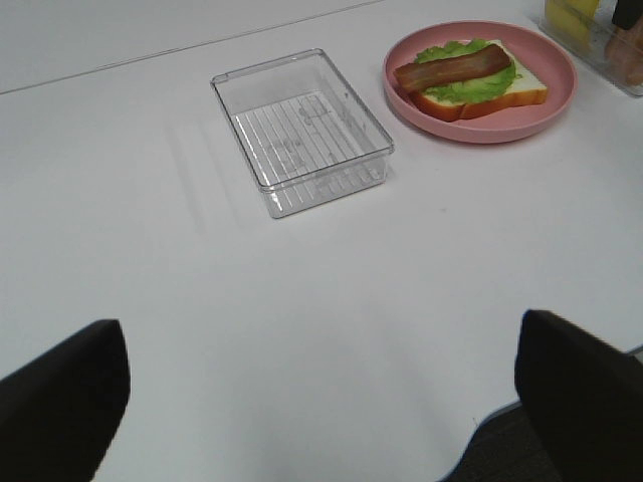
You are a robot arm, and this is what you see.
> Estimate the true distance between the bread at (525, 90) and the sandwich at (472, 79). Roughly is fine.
6 centimetres
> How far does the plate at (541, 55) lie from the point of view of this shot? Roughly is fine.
59 centimetres
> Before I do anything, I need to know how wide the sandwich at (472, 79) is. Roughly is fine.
14 centimetres
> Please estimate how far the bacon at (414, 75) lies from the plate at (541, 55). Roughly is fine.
16 centimetres
